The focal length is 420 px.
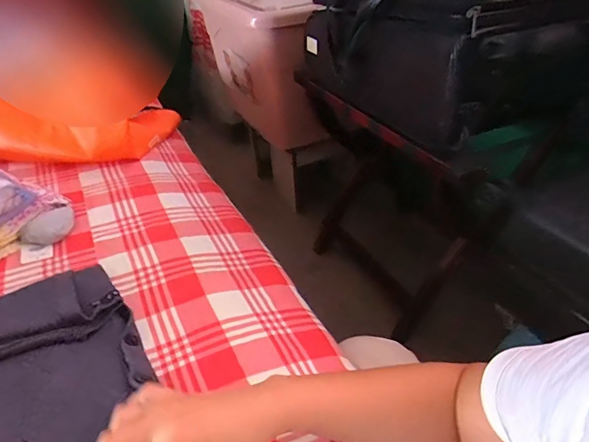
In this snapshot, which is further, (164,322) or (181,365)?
(164,322)

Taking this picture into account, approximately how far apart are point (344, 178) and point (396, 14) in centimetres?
77.8

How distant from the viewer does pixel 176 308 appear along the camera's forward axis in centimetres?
59.4

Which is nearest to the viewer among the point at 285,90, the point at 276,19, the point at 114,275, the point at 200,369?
the point at 200,369

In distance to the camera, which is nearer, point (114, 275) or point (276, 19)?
point (114, 275)

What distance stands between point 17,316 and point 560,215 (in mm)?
779

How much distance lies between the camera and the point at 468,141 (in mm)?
758

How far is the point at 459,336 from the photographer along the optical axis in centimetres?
101.0

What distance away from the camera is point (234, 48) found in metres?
1.34

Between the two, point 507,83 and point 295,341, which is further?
point 507,83

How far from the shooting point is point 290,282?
2.293 ft

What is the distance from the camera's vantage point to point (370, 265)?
1201 mm

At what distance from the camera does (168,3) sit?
2573 millimetres

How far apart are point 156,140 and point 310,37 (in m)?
0.43

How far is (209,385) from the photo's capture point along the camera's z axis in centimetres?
48.3

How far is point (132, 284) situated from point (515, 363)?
52.7cm

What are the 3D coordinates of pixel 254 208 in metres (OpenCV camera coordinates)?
(-0.181, -0.054, 1.856)

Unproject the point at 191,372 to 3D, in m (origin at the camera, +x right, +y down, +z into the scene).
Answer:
(-0.125, 0.185, 0.500)

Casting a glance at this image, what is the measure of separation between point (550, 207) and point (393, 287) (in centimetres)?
56.5

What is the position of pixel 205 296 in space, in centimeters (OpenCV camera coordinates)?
(-13.1, 11.2, 61.2)

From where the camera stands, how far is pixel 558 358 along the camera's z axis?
29.1 cm

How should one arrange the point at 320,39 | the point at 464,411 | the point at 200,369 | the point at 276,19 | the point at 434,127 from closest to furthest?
the point at 464,411
the point at 200,369
the point at 434,127
the point at 320,39
the point at 276,19

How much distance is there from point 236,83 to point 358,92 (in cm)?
72.8
